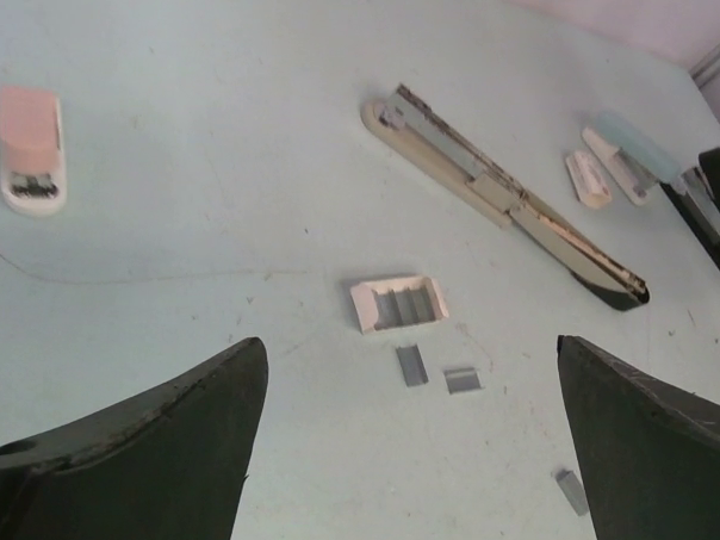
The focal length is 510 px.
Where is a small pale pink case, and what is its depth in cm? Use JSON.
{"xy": [33, 173], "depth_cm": 24.3}
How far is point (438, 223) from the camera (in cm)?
40.0
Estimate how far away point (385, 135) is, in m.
0.411
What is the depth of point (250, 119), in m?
0.359
